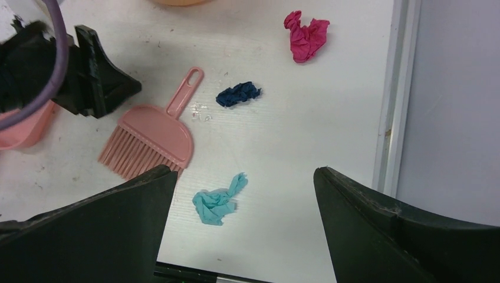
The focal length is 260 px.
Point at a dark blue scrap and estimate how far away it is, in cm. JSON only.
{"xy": [236, 94], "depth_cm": 35.1}
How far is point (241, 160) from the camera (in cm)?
36.0
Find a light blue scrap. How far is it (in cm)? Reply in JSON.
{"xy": [212, 203], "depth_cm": 35.4}
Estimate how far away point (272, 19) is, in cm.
36.5
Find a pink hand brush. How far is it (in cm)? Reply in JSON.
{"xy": [150, 141], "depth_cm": 36.9}
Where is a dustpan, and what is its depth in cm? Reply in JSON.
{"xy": [19, 137], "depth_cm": 38.9}
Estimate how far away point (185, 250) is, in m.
0.362
